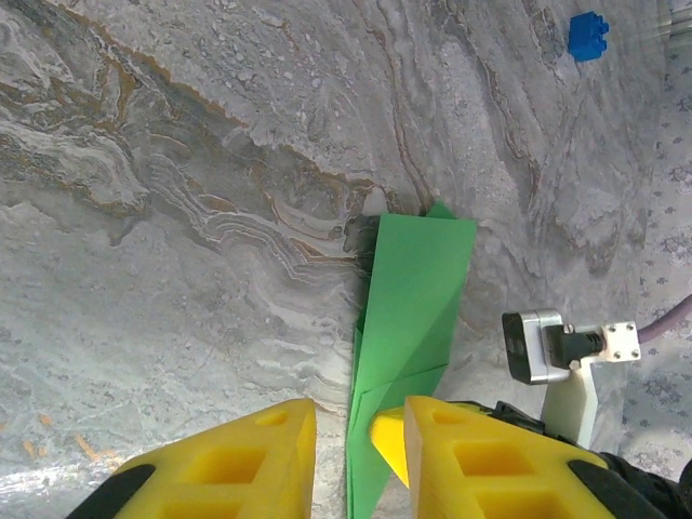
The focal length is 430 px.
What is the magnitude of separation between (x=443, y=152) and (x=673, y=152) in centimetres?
61.9

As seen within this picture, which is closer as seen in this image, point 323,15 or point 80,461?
point 80,461

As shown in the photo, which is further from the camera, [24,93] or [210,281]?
[210,281]

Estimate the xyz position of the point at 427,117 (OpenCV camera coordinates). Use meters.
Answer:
(0.048, -0.089, 0.264)

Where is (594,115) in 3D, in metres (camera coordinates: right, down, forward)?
(0.264, -0.157, 0.456)

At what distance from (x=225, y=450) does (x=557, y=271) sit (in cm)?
41.7

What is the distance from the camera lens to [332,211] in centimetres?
21.8

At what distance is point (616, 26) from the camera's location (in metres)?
0.482

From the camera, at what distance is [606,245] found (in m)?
0.516

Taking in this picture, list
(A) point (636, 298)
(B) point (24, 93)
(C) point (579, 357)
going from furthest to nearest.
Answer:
(A) point (636, 298)
(C) point (579, 357)
(B) point (24, 93)

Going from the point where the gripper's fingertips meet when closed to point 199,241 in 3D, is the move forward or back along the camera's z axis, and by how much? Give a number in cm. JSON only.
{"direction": "forward", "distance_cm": 7.9}

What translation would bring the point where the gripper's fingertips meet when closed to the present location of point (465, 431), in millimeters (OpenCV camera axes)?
(18, -6, -21)

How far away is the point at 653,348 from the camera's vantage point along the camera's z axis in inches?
26.44

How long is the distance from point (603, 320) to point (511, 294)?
0.258m

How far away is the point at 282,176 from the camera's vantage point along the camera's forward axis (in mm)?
196

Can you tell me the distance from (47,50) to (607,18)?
538mm

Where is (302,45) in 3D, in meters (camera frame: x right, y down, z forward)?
(-0.023, -0.100, 0.198)

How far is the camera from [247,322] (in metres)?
0.189

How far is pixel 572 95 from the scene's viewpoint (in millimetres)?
414

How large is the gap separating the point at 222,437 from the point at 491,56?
0.321m

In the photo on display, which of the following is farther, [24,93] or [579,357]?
[579,357]

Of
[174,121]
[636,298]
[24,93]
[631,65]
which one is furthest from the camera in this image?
[636,298]

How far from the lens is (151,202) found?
15.8 centimetres

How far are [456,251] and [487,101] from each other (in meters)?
0.117

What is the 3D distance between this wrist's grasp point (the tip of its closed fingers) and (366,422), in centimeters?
16.3

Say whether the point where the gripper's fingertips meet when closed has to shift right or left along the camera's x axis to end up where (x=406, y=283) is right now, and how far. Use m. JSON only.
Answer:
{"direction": "right", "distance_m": 0.031}

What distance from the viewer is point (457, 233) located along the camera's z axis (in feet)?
0.916
